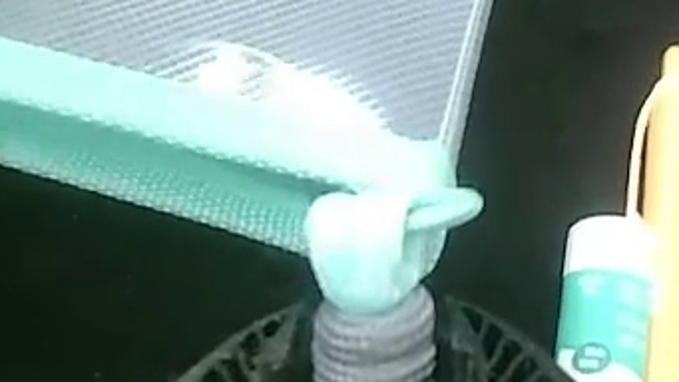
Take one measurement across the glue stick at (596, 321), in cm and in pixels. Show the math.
True size ≈ 1.9 cm
Endpoints: (558, 318), (647, 327)
Size in the image = √((647 − 558)² + (327 − 318)²) = 89 px
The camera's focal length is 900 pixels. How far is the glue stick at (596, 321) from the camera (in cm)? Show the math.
Distance = focal length × true size ÷ size in the image = 900 × 1.9 ÷ 89 = 19.2 cm
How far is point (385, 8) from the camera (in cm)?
22.5
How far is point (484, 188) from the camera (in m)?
0.218
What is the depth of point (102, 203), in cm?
19.3
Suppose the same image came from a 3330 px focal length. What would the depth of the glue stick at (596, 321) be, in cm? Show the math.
Distance = focal length × true size ÷ size in the image = 3330 × 1.9 ÷ 89 = 71.1 cm
